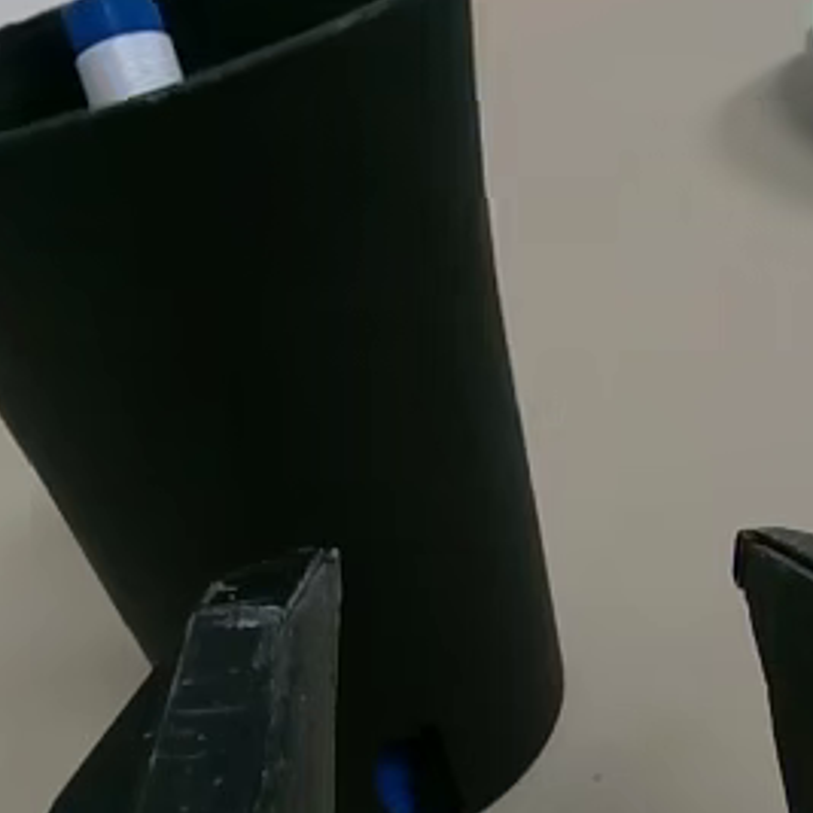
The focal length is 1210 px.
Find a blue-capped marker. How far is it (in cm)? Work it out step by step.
Pixel: (126, 59)
Endpoints: (76, 56), (163, 28)
Apparent size = √((163 - 76)² + (56 - 28)²) = 91 px
True size ≈ 1.2 cm
Depth = focal length · true size / apparent size = 1210 · 1.2 / 91 = 16.0 cm
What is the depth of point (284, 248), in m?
0.12
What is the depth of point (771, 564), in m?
0.10
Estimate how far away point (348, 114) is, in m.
0.12
